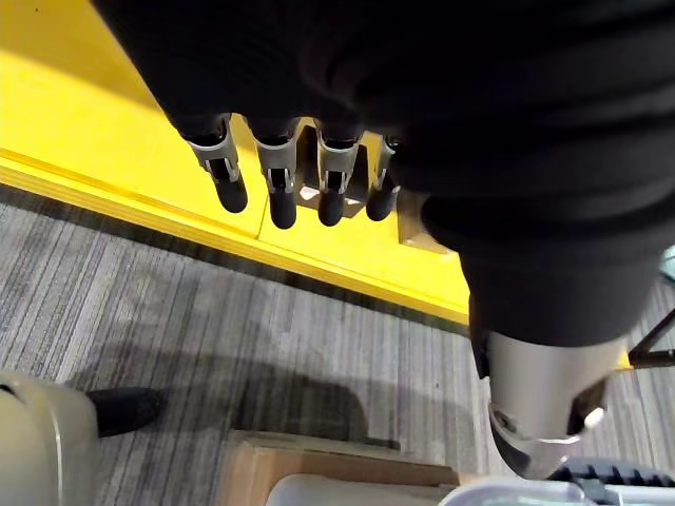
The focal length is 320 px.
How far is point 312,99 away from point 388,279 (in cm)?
42.3

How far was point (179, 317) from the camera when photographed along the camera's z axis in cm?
55.1

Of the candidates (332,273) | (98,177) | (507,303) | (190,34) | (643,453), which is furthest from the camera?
(643,453)

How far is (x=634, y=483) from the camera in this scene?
8.43 inches

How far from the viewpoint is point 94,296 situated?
50.7 centimetres

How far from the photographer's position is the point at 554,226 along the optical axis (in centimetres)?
6.1

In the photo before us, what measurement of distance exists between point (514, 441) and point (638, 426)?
1.31 meters

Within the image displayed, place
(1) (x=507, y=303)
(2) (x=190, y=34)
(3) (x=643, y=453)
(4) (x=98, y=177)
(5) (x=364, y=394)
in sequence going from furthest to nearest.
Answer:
(3) (x=643, y=453) → (5) (x=364, y=394) → (4) (x=98, y=177) → (1) (x=507, y=303) → (2) (x=190, y=34)

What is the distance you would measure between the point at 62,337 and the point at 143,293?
11.9cm

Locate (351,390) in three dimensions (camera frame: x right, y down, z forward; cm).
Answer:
(1.3, 25.7, 64.5)

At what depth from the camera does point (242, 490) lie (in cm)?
45.3

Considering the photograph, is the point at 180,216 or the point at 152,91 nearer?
the point at 152,91

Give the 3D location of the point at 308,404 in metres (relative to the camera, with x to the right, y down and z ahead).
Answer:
(-0.069, 0.264, 0.599)

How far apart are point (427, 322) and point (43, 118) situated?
2.459 feet

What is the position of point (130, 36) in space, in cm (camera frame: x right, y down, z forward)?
(-4.2, -4.4, 6.2)

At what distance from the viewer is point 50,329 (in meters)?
0.47

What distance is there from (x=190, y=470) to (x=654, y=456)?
1367mm

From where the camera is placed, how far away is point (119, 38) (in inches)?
2.58

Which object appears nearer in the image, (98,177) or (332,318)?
(98,177)

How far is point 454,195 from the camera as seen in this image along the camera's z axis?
6.6cm

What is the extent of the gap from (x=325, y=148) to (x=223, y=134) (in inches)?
1.49

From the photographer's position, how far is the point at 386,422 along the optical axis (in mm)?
656
